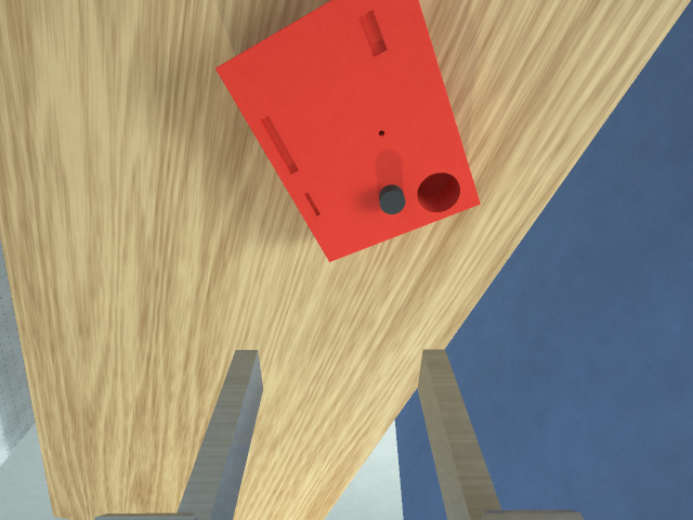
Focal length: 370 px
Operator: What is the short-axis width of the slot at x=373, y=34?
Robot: 1.0 cm.
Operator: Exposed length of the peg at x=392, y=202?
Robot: 1.4 cm.
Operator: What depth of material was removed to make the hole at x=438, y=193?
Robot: 3.9 cm.
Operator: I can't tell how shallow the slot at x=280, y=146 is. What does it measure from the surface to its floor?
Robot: 0.3 cm.
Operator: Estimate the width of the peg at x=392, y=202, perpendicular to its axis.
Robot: 2.1 cm.
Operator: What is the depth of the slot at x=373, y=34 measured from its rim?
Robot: 0.3 cm.
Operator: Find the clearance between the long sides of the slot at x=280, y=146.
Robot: 0.8 cm.
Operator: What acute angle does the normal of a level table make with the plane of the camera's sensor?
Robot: 57 degrees.
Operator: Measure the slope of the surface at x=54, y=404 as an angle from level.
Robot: 0 degrees.
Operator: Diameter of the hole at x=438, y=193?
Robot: 3.6 cm.
